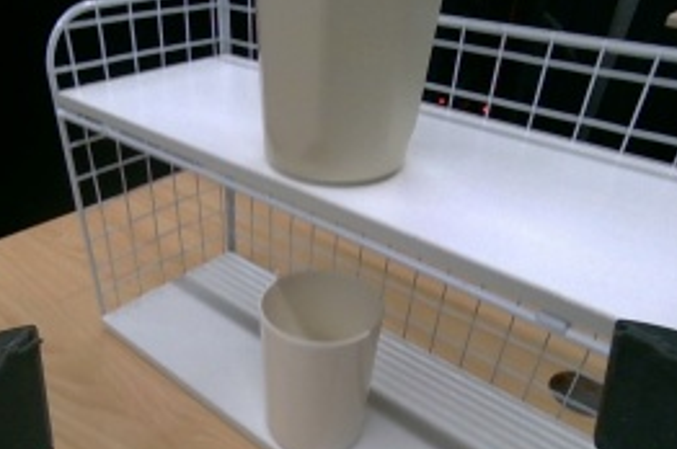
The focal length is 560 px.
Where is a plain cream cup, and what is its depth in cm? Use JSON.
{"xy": [321, 362], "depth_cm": 30.3}
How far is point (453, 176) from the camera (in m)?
0.269
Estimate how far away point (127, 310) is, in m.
0.489
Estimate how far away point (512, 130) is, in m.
0.322
